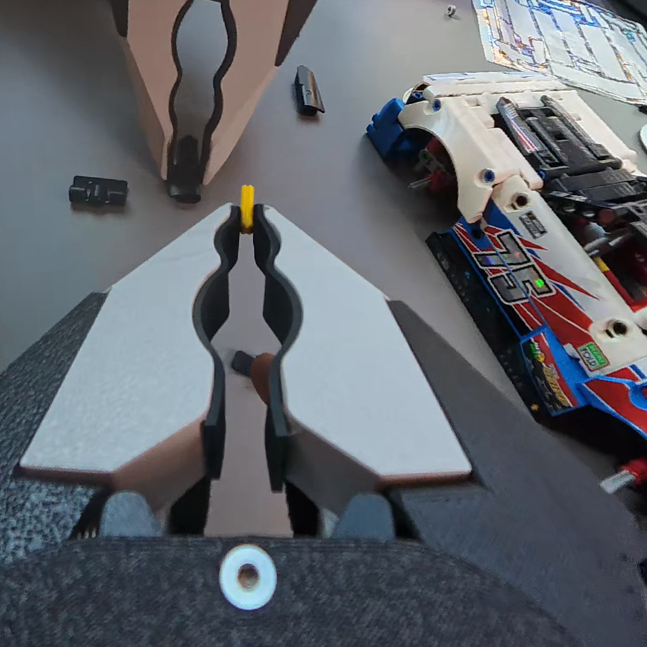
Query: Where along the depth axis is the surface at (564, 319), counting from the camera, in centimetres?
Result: Looks like 21.4 centimetres.
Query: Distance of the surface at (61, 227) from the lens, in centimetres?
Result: Roughly 18.1 centimetres from the viewpoint.
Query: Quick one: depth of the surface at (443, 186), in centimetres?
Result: About 26.2 centimetres from the camera.
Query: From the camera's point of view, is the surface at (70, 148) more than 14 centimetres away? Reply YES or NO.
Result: YES
